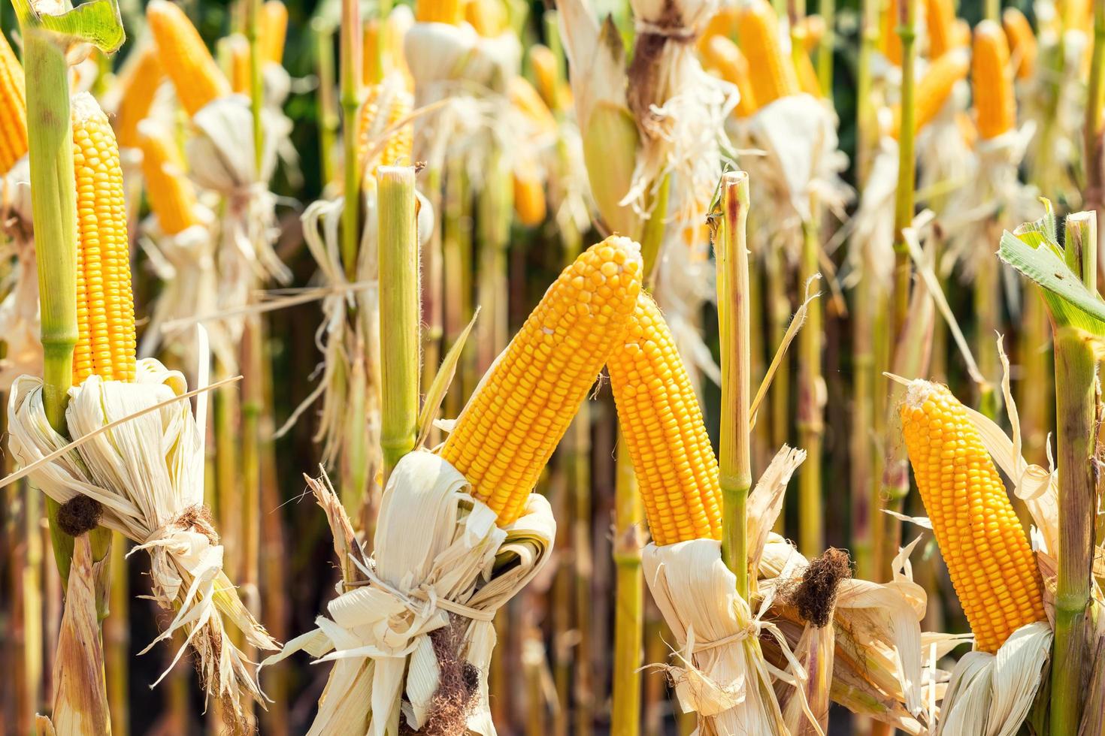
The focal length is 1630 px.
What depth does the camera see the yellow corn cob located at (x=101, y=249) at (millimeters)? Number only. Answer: 1004
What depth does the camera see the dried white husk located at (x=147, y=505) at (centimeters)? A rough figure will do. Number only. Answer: 99
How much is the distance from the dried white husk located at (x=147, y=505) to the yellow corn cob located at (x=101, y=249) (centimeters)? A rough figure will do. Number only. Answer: 16
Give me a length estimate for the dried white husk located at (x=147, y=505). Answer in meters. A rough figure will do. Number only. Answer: 0.22
